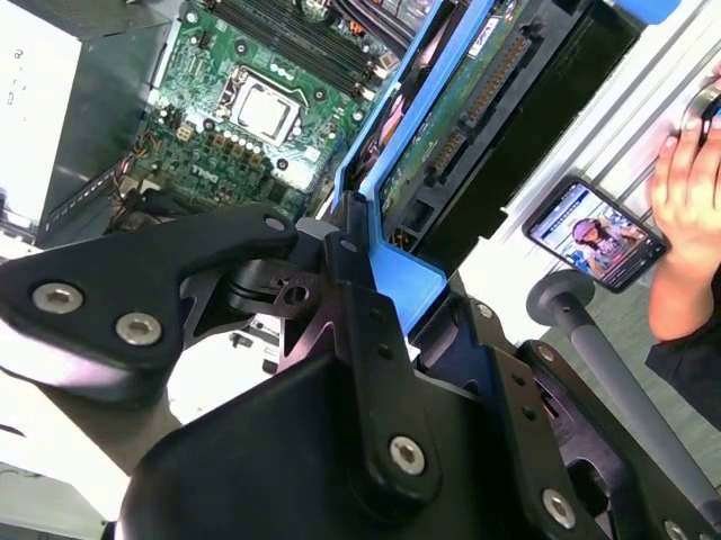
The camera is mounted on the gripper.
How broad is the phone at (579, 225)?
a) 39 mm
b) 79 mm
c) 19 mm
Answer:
b
